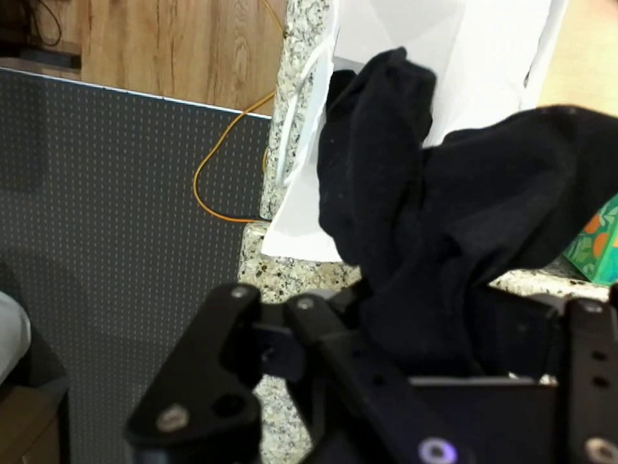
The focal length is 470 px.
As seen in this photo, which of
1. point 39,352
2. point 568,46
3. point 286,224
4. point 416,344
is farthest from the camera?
point 39,352

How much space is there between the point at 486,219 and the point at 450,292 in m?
0.02

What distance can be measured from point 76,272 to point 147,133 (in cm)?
59.5

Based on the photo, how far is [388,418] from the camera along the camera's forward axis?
77 millimetres

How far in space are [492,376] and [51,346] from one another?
2.06 meters

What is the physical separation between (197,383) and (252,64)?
1.46 metres

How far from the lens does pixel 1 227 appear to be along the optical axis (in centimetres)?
168.5

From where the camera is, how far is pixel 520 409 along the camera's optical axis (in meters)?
0.09

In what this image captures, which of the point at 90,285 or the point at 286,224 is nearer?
the point at 286,224

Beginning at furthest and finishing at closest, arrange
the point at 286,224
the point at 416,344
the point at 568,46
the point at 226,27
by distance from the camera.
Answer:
the point at 226,27 > the point at 568,46 > the point at 286,224 > the point at 416,344

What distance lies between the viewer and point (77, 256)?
66.98 inches

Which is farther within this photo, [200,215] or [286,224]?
[200,215]

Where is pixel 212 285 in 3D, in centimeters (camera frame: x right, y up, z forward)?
(-34.5, -19.0, 169.8)

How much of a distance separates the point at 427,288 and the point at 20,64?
1.73 m

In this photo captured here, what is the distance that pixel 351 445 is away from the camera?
8.1cm

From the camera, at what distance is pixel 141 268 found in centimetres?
169.7

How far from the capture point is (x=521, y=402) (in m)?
0.09

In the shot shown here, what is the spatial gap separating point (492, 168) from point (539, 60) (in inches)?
21.44

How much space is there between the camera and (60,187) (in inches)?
63.61

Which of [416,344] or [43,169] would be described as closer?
[416,344]

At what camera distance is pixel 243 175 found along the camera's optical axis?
1552mm

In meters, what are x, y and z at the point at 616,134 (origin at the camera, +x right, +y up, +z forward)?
(0.084, 0.027, 0.126)

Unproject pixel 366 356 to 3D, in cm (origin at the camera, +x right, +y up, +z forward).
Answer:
(1.2, -2.5, 9.6)
